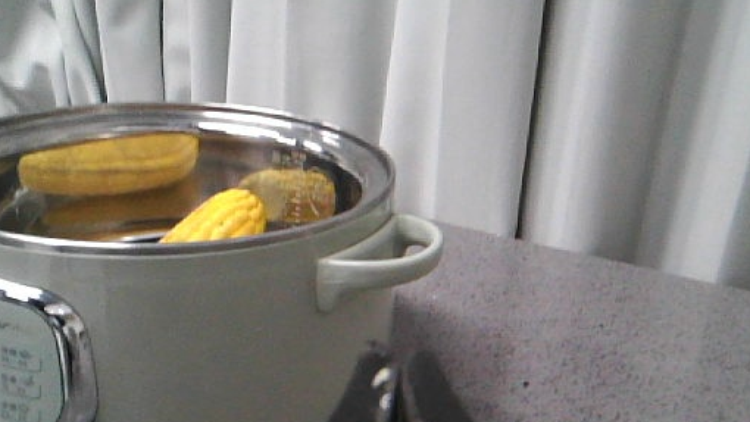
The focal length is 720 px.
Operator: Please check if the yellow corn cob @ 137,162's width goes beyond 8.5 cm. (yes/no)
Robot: no
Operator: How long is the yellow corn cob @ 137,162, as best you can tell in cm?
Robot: 10.9 cm
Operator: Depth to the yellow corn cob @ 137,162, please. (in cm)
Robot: 46.9 cm
